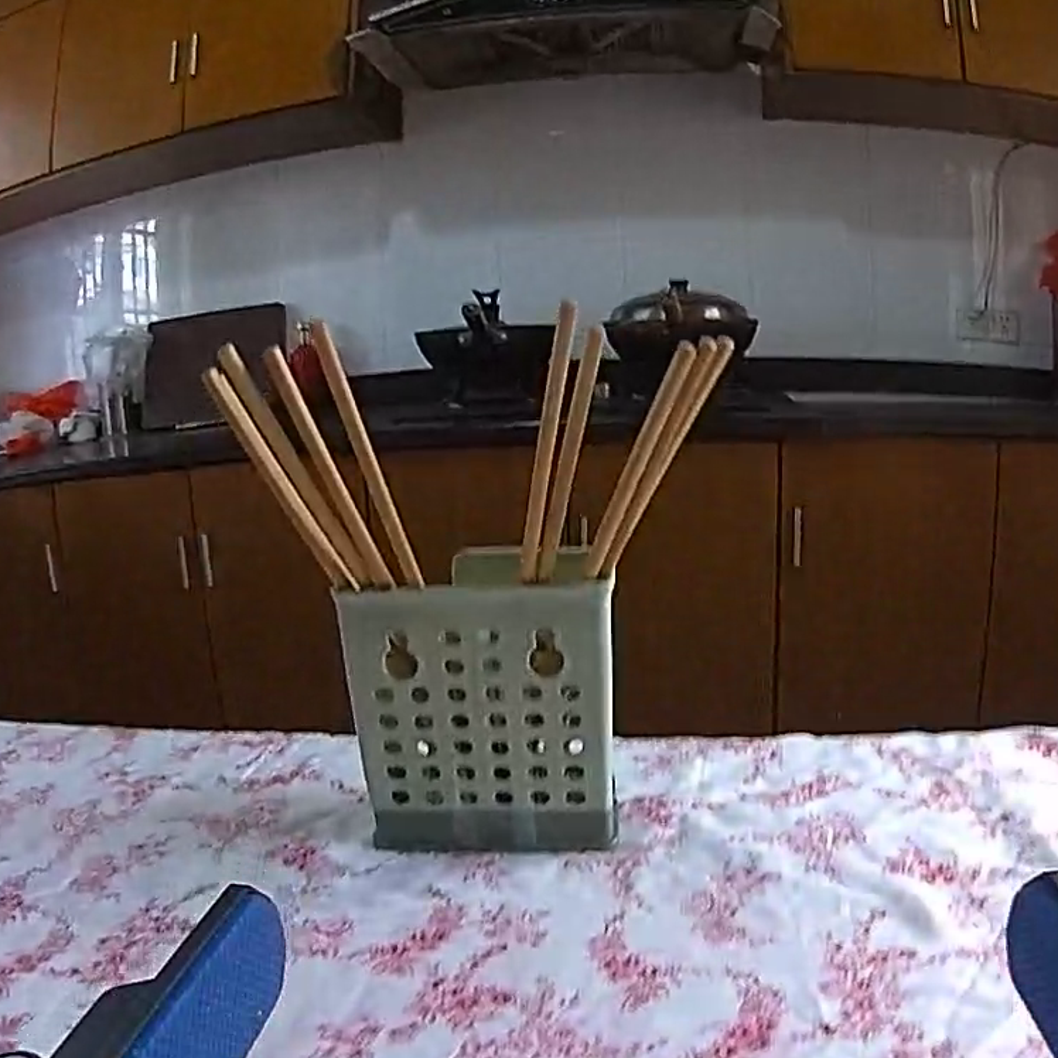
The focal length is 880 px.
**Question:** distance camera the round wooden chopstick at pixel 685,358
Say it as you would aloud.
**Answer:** Thirteen inches

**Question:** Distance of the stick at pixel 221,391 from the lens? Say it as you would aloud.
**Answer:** Thirteen inches

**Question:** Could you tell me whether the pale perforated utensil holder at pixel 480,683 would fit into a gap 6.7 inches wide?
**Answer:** Yes

